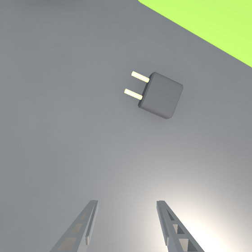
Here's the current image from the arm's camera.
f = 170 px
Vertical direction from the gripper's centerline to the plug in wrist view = Up.
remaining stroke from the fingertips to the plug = 6.9 centimetres.
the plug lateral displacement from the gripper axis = Right: 2.9 centimetres.
